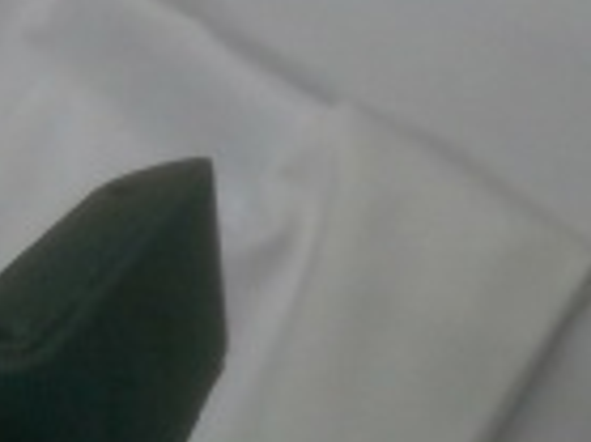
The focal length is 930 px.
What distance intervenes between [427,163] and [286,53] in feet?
0.15

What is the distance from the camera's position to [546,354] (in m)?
0.15

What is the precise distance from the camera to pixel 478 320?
0.16 meters

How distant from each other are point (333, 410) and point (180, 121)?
0.07 meters

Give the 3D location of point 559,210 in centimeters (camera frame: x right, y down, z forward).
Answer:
(5.0, -0.2, 16.9)

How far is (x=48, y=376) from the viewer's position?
70 millimetres

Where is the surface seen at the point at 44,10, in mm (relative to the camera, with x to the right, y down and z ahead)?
(-58, -50, 230)

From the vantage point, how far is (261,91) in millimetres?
202

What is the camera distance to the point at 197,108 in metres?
0.20

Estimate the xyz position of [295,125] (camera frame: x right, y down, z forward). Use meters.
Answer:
(0.001, -0.020, 0.195)

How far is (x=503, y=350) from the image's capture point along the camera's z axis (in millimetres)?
158

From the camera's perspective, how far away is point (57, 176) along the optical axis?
20.1cm

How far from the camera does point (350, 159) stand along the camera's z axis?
0.19 meters

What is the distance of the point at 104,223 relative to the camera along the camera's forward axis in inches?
3.51

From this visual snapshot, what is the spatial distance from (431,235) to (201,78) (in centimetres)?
6.6
